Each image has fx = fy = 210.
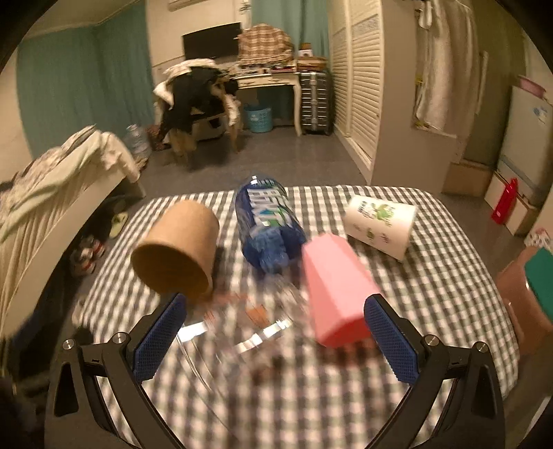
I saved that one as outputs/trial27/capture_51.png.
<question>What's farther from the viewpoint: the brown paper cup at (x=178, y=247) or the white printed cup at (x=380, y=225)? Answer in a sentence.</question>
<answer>I'd go with the white printed cup.</answer>
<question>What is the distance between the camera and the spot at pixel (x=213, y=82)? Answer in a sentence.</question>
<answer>I'd estimate 46.6 inches.</answer>
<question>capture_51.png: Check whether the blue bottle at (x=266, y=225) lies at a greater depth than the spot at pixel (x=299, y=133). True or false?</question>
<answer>False.</answer>
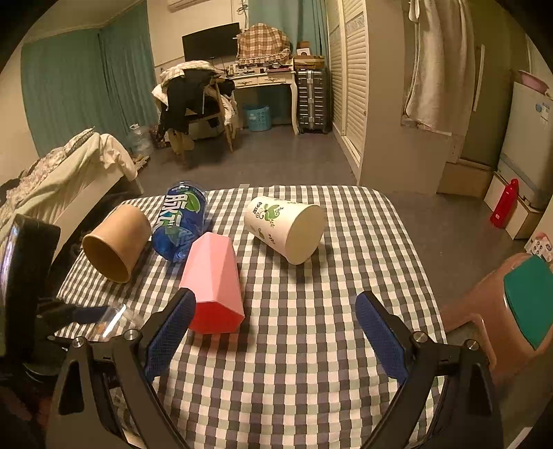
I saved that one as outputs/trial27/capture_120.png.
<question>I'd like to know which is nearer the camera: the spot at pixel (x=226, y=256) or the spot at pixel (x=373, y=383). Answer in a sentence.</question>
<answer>I'd say the spot at pixel (x=373, y=383).</answer>
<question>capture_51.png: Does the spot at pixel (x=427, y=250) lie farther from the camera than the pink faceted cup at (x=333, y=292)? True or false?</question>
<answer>True.</answer>
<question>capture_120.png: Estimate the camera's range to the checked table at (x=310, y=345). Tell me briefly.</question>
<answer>7.1 inches or so.</answer>
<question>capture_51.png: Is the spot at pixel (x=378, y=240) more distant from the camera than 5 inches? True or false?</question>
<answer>True.</answer>
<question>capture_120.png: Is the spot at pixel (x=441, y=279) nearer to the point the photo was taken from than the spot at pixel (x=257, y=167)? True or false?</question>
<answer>True.</answer>
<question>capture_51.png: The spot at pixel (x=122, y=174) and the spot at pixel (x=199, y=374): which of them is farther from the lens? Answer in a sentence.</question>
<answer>My answer is the spot at pixel (x=122, y=174).</answer>
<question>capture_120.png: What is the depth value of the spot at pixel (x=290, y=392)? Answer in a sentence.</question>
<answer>It's roughly 5.8 inches from the lens.</answer>
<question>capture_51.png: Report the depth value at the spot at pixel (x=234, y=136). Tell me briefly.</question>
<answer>Around 72.2 inches.</answer>
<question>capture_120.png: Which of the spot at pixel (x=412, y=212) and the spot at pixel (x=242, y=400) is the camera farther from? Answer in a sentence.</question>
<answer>The farther one is the spot at pixel (x=412, y=212).</answer>
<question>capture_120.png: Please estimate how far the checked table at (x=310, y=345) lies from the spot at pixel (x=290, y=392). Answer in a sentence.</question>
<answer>I'd say 2.0 inches.</answer>
